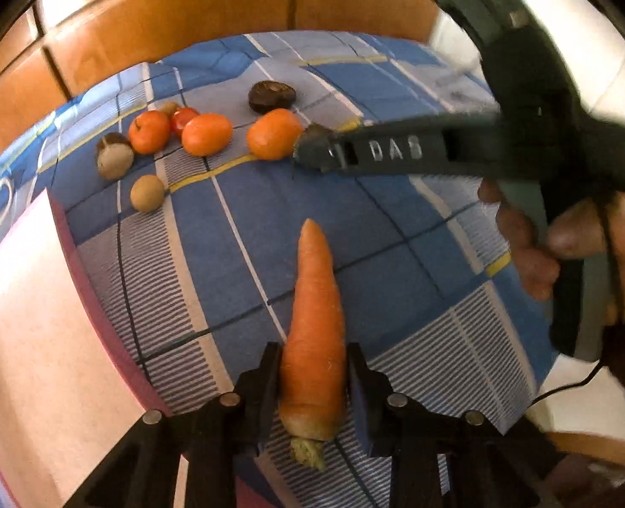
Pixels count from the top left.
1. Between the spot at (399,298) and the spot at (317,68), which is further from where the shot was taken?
The spot at (317,68).
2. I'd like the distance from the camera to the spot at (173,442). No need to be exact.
57mm.
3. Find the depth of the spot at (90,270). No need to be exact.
130mm.
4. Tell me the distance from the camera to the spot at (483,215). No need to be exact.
174mm.
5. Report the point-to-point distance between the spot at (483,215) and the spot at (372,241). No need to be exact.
105mm.
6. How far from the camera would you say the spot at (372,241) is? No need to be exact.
154mm.
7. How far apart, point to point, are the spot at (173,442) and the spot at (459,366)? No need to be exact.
145mm.
